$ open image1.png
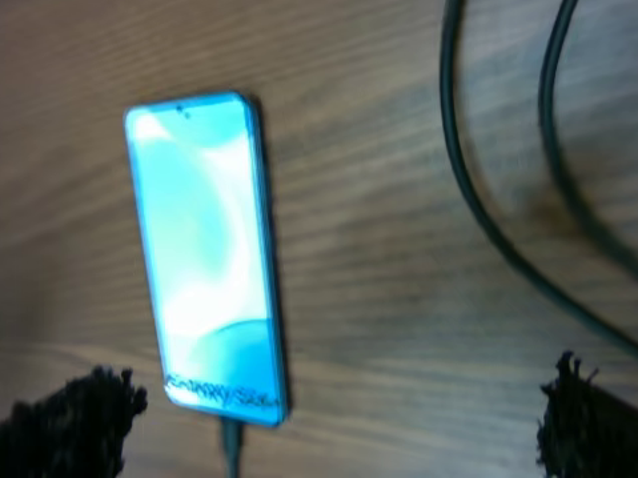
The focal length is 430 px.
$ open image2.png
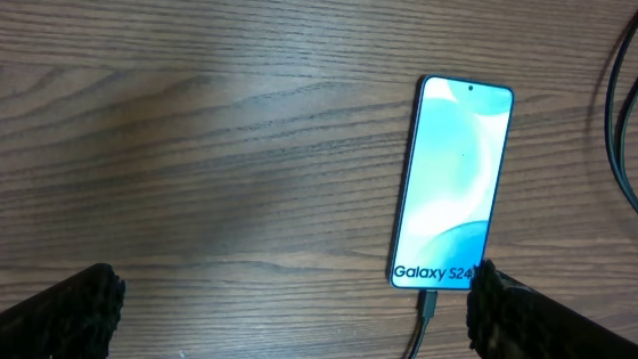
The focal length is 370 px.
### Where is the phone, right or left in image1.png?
Left.

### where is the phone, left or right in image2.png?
Right.

